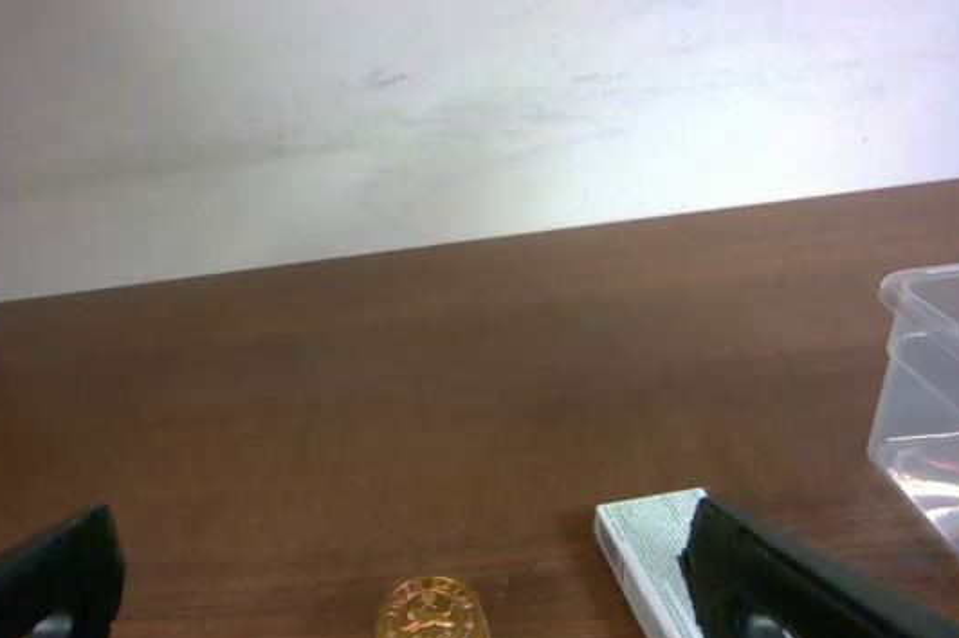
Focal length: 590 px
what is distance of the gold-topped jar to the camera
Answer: Approx. 0.207m.
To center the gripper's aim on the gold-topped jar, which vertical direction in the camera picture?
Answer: Down.
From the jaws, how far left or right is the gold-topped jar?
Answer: 0.008m right.
